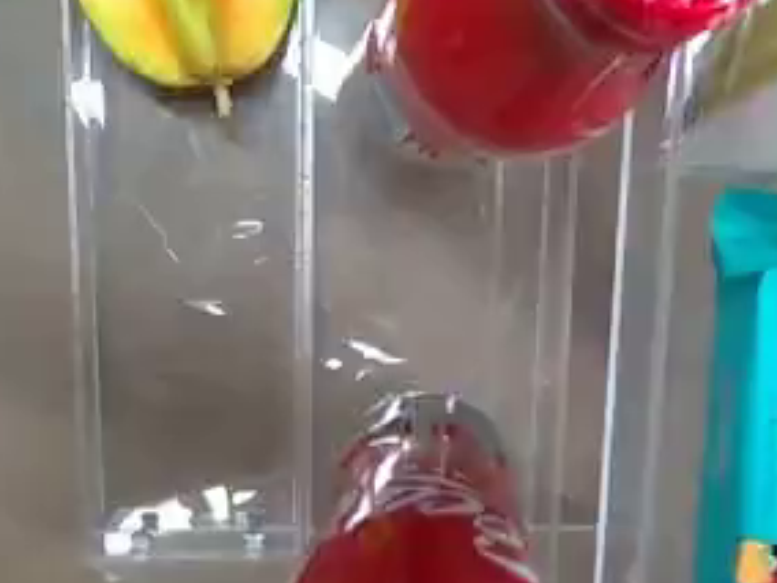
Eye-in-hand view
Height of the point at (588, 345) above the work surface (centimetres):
0.0
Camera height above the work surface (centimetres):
39.3
